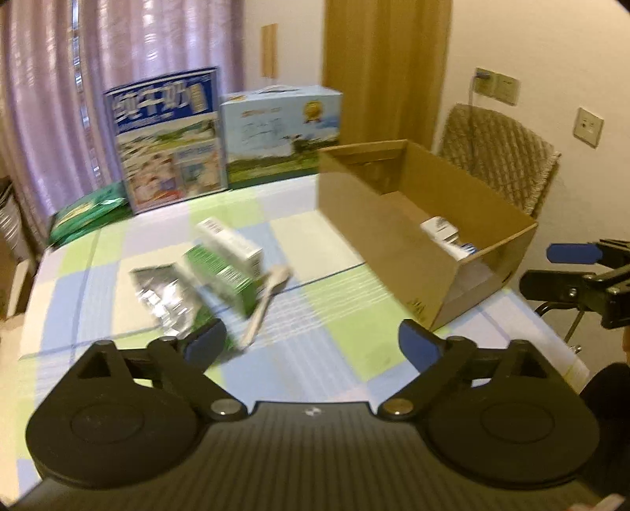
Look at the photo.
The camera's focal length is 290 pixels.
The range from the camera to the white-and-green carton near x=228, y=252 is 38.0 centimeters.
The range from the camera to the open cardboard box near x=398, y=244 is 36.8 centimeters.
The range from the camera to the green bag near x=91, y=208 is 48.0 centimeters.
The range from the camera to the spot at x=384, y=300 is 40.7 centimeters.
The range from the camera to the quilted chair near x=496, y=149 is 73.3 centimeters.
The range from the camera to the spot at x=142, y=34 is 90.7 centimeters.
